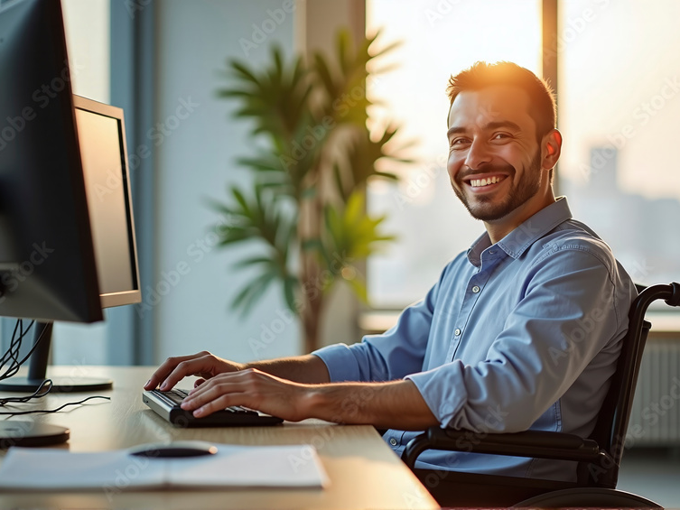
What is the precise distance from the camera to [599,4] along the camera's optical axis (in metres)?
4.56

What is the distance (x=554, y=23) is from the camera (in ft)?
14.9

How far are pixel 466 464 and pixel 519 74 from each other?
2.71 feet

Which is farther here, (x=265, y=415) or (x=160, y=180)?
(x=160, y=180)

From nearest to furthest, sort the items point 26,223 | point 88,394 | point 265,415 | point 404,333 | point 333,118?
point 26,223 → point 265,415 → point 88,394 → point 404,333 → point 333,118

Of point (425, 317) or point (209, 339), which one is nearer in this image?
point (425, 317)

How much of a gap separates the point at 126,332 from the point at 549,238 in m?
2.82

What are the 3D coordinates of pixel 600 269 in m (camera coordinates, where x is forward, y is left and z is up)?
(1.37, -0.46, -0.03)

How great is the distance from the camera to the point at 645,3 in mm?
4531

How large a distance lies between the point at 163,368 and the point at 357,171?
2.48 m

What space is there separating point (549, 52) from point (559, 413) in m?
3.57

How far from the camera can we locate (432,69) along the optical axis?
458cm

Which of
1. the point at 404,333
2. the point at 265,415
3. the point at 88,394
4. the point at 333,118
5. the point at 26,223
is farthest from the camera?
the point at 333,118

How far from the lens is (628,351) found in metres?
1.35

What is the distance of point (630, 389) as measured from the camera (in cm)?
135

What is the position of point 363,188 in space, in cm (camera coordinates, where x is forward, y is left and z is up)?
(430, -13, 36)

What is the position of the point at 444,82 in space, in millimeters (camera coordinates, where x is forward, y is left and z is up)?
(4517, -596, 981)

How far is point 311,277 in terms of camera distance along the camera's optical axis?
3.96 meters

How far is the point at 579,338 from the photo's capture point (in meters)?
1.29

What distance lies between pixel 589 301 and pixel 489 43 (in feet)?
11.7

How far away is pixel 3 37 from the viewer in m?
1.06

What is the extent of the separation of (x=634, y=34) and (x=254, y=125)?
2.27 meters

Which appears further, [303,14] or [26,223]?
[303,14]
